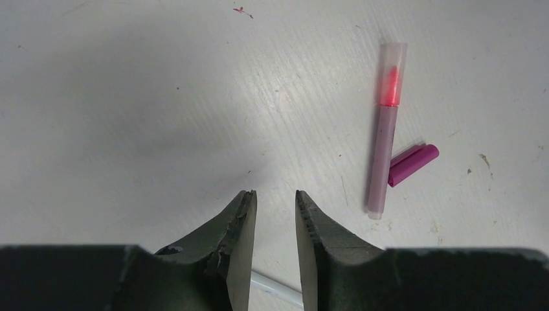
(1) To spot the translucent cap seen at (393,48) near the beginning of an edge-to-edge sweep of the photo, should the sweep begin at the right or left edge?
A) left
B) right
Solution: B
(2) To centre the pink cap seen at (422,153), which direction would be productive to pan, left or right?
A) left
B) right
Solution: B
